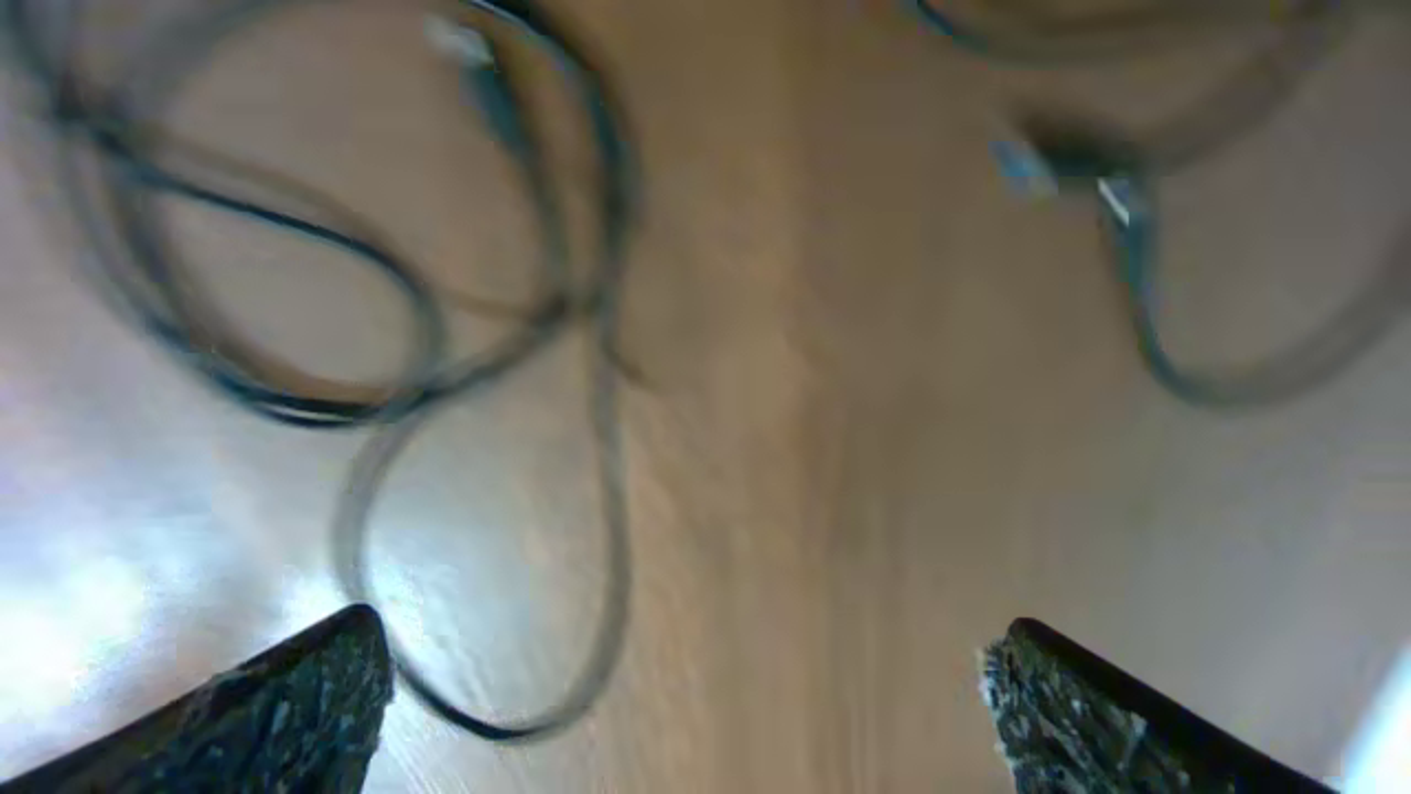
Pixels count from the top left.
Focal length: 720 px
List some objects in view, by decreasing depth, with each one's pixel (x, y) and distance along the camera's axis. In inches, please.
- black cable: [1121, 175]; 9.1 in
- black cable: [111, 170]; 6.4 in

